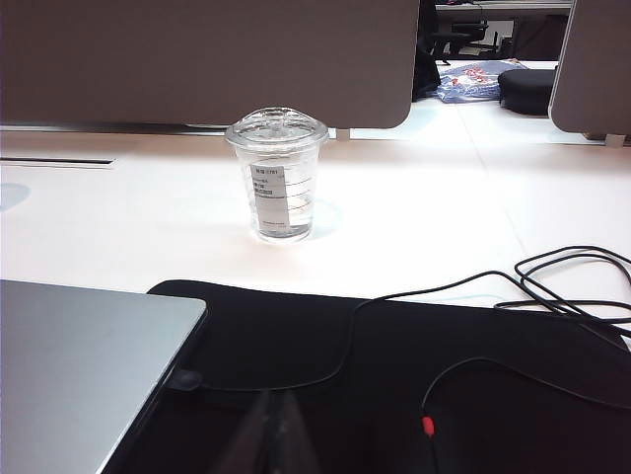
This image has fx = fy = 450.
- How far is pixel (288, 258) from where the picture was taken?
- Estimated at 42.2 centimeters.
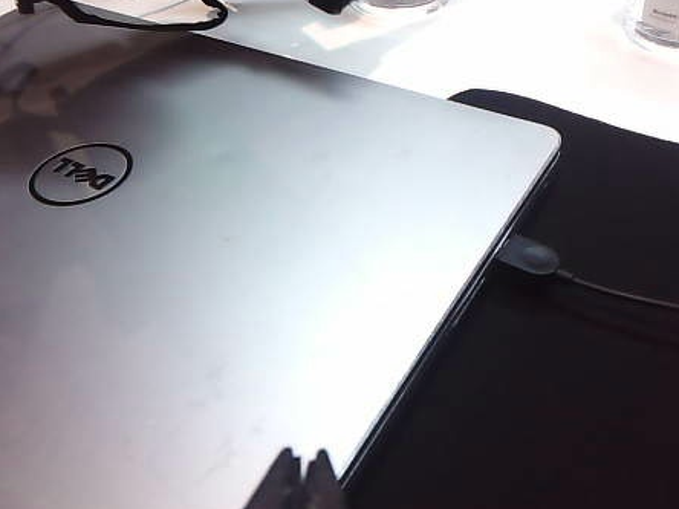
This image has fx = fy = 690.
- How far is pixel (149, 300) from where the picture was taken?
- Estimated at 23.2 centimeters.
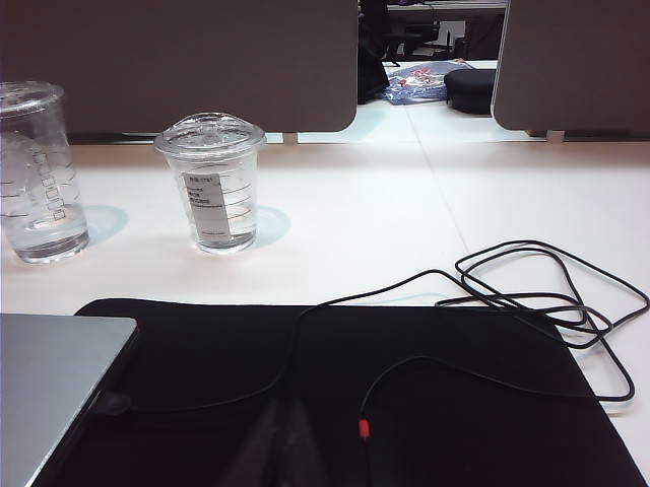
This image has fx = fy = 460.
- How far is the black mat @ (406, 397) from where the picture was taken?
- Estimated at 27.9 centimeters.
